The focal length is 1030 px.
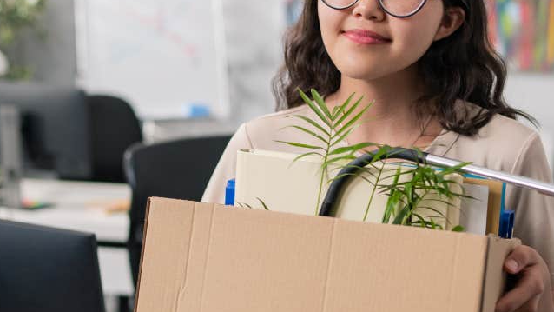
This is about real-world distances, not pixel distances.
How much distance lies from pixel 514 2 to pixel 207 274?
15.8ft

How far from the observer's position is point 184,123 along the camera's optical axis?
233 inches

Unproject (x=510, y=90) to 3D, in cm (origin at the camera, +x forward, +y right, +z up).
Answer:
(551, 124, 35)

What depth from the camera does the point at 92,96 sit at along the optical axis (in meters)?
3.98

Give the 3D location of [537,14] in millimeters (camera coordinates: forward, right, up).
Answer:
(5458, 1372, 746)

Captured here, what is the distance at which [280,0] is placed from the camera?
18.9ft

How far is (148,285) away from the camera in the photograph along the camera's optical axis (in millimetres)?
937

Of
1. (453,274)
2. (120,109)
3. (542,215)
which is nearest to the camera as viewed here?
(453,274)

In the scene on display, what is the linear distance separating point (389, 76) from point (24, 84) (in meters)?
2.53

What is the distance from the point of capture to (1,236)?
58.3 inches

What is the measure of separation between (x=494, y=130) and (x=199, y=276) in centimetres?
40

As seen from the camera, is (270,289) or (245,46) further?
(245,46)

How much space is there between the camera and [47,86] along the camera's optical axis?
11.5 ft

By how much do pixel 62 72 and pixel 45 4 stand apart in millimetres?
466

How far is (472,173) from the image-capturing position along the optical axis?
0.92 m

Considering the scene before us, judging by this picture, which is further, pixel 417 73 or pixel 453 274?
pixel 417 73

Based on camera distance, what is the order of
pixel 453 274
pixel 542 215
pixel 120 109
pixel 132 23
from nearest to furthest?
pixel 453 274 → pixel 542 215 → pixel 120 109 → pixel 132 23

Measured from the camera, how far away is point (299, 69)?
134cm

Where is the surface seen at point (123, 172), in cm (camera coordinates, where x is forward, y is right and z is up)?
(401, -60, -6)

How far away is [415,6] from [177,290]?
15.6 inches

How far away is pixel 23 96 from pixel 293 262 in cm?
279

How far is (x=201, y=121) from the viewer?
19.3 feet

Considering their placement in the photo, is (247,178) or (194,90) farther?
(194,90)
